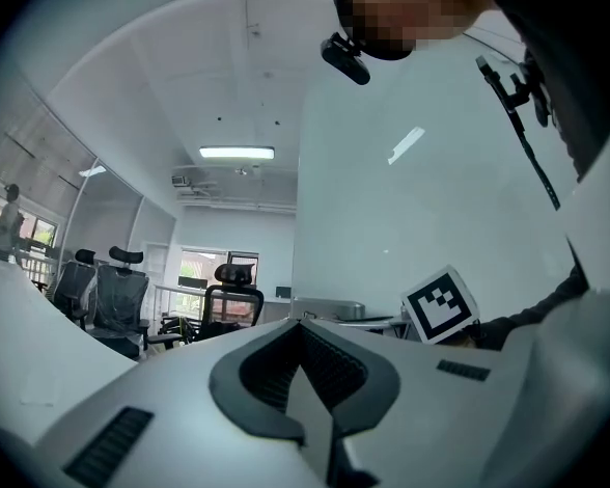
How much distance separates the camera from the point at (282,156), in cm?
315.1 centimeters, roughly.
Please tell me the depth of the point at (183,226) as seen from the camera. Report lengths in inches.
Roughly 142.0 inches from the viewpoint.
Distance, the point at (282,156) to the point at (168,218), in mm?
My estimate is 3157 millimeters.
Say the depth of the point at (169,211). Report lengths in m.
Maybe 3.089 meters.
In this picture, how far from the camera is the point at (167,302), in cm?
It's roughly 292.6 centimeters from the lens.
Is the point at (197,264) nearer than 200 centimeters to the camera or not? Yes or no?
no
